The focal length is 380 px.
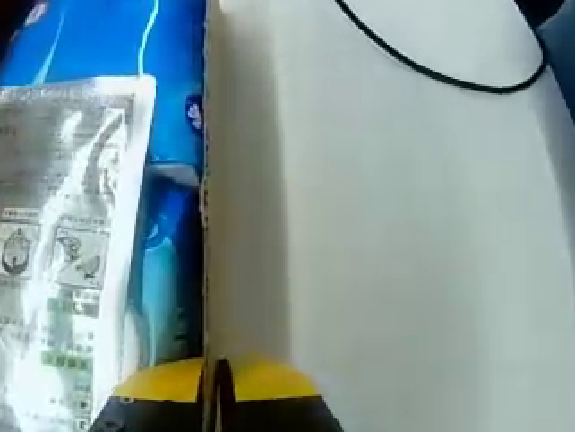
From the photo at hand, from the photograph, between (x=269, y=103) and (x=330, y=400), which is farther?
(x=269, y=103)

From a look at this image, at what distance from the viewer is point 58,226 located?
0.100 m

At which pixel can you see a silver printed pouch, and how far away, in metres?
(11, 260), 0.093 metres

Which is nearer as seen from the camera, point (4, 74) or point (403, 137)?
point (4, 74)

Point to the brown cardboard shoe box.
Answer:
(206,117)

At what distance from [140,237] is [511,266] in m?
0.185

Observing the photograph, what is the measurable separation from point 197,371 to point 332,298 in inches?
3.29

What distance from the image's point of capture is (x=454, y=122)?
8.05 inches

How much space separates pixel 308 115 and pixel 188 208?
100 millimetres

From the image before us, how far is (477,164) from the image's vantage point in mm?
197

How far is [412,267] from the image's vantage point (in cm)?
17.4

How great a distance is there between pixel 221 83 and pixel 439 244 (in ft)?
0.469

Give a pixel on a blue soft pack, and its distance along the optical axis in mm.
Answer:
(124, 27), 130 mm

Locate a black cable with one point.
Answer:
[353,18]

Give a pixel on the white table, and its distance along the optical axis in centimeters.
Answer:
(420, 242), 17.9 centimeters

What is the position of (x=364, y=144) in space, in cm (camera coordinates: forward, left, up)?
(19.3, -4.1, 3.6)

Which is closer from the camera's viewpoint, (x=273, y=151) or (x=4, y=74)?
(x=4, y=74)

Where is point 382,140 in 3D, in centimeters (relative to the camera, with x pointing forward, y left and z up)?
(19.5, -5.1, 3.9)

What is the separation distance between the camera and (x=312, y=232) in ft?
0.574

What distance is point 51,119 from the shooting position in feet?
0.367

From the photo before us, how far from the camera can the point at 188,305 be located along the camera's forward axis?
0.371 feet

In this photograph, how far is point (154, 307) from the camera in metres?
0.106
